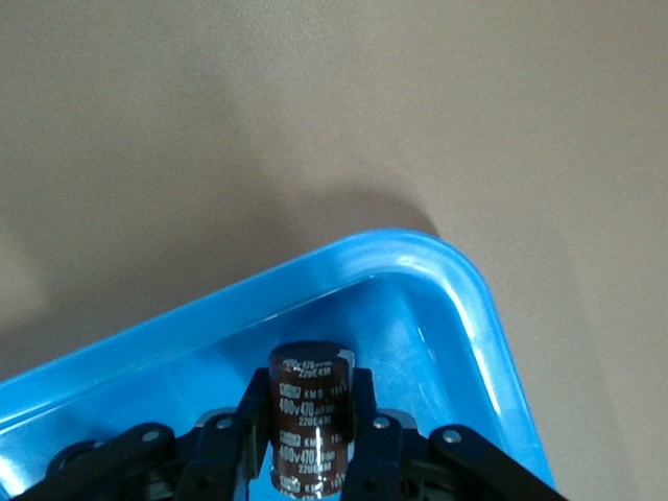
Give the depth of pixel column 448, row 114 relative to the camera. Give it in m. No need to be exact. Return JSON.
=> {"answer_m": 0.15}
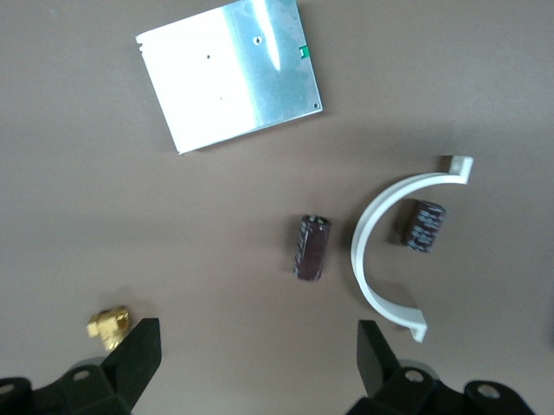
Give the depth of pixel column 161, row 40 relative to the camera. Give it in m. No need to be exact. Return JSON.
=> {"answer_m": 0.27}
